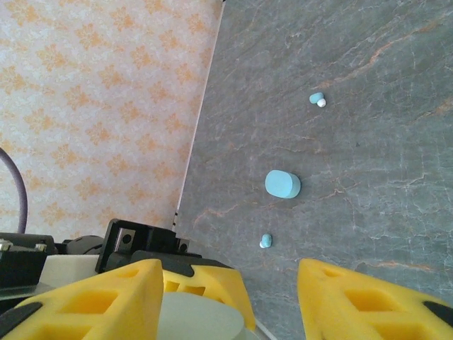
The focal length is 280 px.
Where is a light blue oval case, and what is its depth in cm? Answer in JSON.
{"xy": [282, 184], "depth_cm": 42.4}
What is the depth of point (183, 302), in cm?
11.1
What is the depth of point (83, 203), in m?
0.697
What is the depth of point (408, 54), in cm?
32.5
